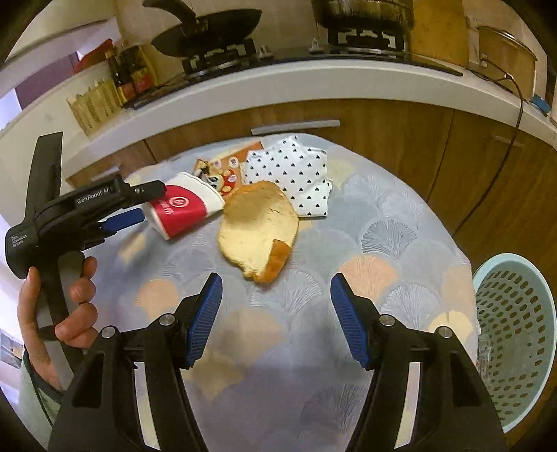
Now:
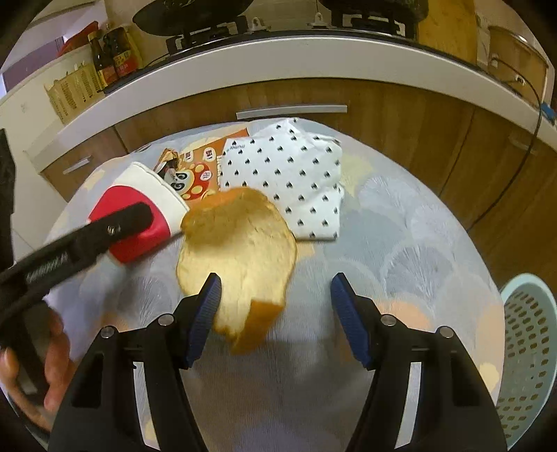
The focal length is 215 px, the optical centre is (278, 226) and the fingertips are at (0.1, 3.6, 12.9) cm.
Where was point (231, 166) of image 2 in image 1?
[253, 170]
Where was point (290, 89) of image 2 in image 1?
[295, 110]
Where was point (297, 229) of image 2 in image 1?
[299, 210]
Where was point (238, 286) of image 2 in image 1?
[260, 247]
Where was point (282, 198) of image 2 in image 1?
[288, 189]
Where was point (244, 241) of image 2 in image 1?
[264, 218]
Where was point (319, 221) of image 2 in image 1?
[313, 204]
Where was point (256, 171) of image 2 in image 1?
[270, 173]
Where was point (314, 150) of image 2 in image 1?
[308, 158]
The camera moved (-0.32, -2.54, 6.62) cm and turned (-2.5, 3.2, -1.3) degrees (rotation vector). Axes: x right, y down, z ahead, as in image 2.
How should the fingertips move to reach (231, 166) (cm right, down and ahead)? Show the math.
Match in image 1: (253, 170)
Lens distortion: too large to triangulate
Depth ≈ 14.1 cm
Right of the camera ≈ -3.2 cm
Down from the camera ≈ -4.1 cm
Offset = (right, down, depth) - fingertips = (-3.2, -4.1, 14.1) - (0.1, 3.6, 12.9) = (-3.3, -7.7, 1.2) cm
Would the fingertips close on that exact spot? no
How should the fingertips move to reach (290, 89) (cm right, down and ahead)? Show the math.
Match in image 1: (295, 110)
Lens distortion: too large to triangulate
Depth ≈ 22.5 cm
Right of the camera ≈ 1.5 cm
Down from the camera ≈ -16.7 cm
Offset = (right, down, depth) - fingertips = (1.5, -16.7, 22.5) - (0.1, 3.6, 12.9) = (1.4, -20.3, 9.6) cm
Would the fingertips close on that exact spot? no
